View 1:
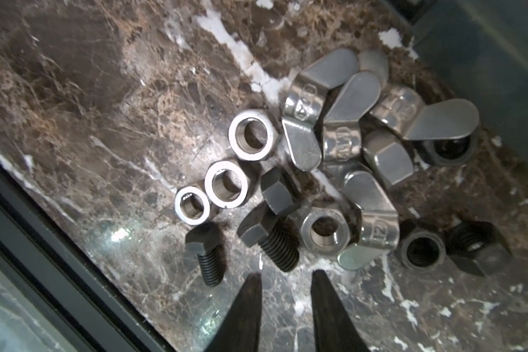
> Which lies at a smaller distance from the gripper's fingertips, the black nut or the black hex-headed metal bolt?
the black hex-headed metal bolt
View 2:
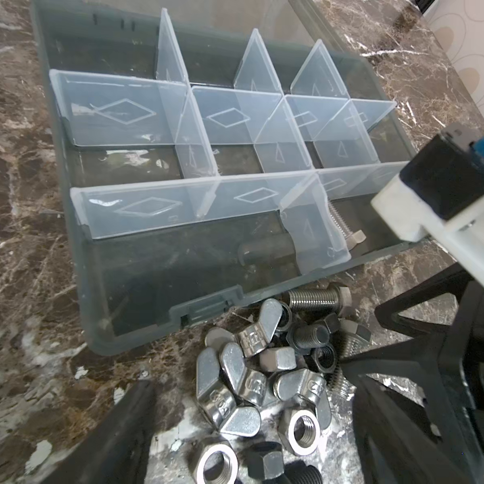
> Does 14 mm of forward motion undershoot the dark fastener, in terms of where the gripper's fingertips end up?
yes
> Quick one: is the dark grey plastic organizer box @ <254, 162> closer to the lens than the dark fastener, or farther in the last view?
farther
